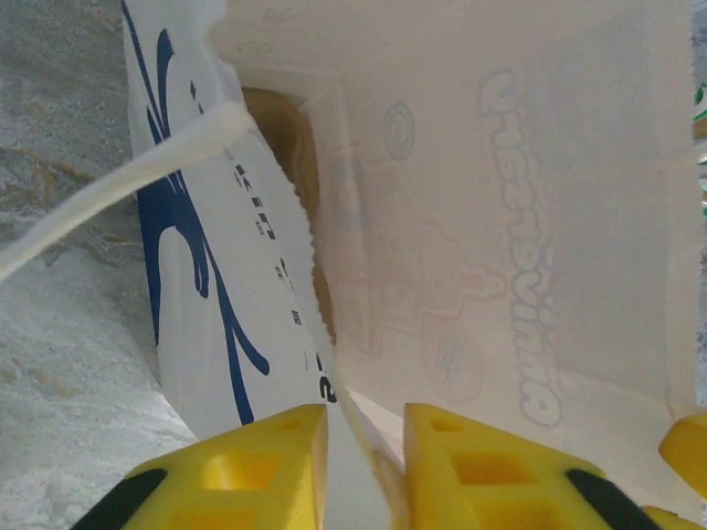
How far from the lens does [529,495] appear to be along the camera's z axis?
57 millimetres

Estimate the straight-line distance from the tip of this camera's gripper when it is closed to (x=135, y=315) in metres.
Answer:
0.273

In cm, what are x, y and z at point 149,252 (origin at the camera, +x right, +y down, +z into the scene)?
(-14.1, -0.9, 29.2)

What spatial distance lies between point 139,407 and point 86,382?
0.133 feet

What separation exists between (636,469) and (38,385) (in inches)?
13.06

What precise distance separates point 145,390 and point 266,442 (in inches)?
11.36

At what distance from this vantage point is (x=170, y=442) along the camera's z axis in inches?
12.86

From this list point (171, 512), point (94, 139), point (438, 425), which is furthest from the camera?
point (94, 139)

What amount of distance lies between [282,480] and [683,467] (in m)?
0.125

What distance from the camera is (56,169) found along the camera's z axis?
0.931 ft

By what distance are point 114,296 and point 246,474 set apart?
279 mm

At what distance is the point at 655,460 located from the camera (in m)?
0.130

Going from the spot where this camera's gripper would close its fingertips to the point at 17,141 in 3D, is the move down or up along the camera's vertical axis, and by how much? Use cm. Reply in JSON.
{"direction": "up", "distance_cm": 11.4}

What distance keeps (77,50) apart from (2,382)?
22.2cm

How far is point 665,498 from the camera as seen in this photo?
127 millimetres

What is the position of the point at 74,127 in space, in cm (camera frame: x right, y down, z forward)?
(-19.1, -9.3, 28.8)

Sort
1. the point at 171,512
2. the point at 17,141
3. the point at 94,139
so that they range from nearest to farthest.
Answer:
the point at 171,512, the point at 17,141, the point at 94,139

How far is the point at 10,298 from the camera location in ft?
0.891

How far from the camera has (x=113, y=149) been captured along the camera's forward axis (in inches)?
11.87

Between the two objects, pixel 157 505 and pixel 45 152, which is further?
pixel 45 152

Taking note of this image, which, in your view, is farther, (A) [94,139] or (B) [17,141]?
(A) [94,139]

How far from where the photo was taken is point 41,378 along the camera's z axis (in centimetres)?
28.1

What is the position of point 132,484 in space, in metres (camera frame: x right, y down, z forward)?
(-0.032, 0.031, 0.060)

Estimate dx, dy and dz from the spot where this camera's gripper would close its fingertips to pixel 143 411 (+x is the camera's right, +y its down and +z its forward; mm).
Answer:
(-160, 72, 223)

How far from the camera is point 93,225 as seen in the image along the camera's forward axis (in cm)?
29.6

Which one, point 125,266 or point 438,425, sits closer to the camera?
point 438,425

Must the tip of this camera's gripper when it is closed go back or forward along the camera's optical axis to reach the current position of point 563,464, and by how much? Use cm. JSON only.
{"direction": "back", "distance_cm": 2.9}
